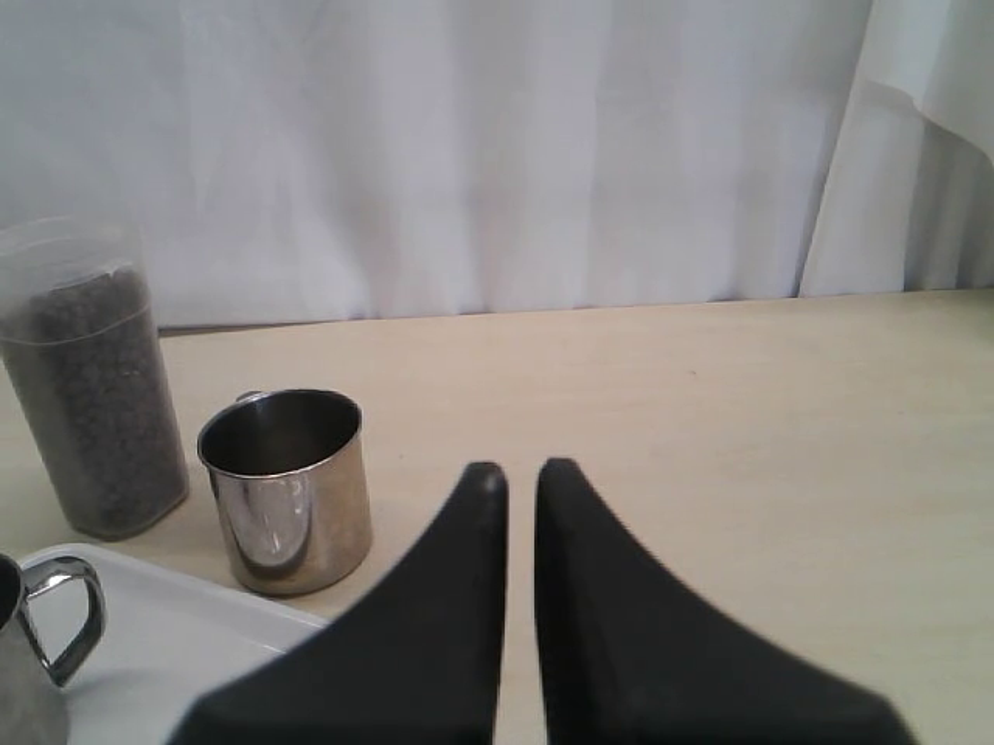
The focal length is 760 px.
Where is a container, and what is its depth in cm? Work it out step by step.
Location: (81, 356)
Edge pixels: (53, 219), (119, 537)
Span in the image = √((119 − 53)² + (537 − 219)²) = 325 px
True span ≈ 18.5 cm
Depth = focal length × true span / span in the image = 760 × 18.5 / 325 = 43.3 cm
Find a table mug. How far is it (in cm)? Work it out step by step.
Location: (281, 453)
Edge pixels: (275, 392), (294, 593)
Span in the image = √((294 − 275)² + (593 − 392)²) = 202 px
True span ≈ 10.9 cm
Depth = focal length × true span / span in the image = 760 × 10.9 / 202 = 41.0 cm
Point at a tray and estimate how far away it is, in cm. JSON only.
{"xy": [184, 635], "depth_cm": 38.2}
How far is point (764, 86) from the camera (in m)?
0.650
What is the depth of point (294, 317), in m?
0.719
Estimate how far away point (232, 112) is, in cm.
63.3
